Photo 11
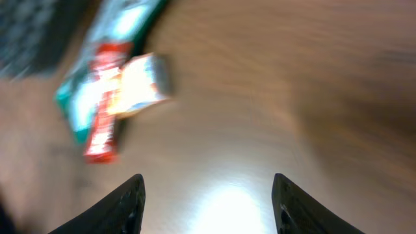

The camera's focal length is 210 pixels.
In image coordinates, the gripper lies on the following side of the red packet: right.
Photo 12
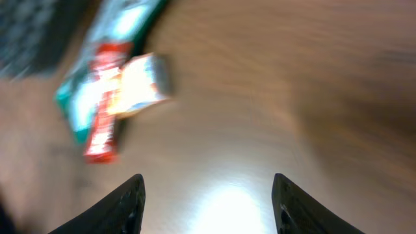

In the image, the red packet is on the left.
